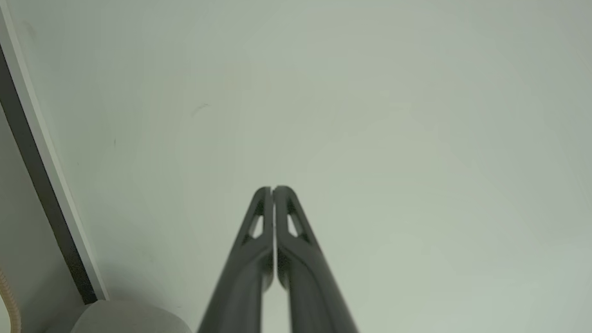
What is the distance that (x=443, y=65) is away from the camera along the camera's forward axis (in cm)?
54.6

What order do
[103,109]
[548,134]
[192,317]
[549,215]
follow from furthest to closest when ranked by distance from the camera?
[192,317], [549,215], [548,134], [103,109]

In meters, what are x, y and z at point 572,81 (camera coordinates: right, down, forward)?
(0.479, -0.147, 0.570)

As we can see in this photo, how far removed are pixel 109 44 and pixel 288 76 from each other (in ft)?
0.99

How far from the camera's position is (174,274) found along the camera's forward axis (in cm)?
74.5

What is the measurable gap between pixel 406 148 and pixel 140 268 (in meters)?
0.66

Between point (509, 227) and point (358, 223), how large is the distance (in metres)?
0.34

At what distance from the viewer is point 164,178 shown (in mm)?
617

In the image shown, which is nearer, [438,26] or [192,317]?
[438,26]

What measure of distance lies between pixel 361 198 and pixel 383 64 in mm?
269

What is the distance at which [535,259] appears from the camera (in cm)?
77.7

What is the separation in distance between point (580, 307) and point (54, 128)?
1.35 m

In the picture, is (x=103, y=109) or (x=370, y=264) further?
(x=370, y=264)

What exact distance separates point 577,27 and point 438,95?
0.762 ft

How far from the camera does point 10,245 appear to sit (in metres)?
0.54

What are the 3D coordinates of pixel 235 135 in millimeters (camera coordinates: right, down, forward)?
(-113, -58, 582)

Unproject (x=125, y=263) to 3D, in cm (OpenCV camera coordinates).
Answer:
(-41.4, 23.7, 72.1)

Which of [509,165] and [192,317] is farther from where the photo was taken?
[192,317]

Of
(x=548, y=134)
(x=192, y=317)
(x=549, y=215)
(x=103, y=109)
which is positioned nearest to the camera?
(x=103, y=109)

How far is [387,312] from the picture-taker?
2.772 ft

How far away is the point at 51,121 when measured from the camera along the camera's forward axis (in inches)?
21.43

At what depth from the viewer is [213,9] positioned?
18.86 inches

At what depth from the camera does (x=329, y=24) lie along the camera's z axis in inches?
19.79
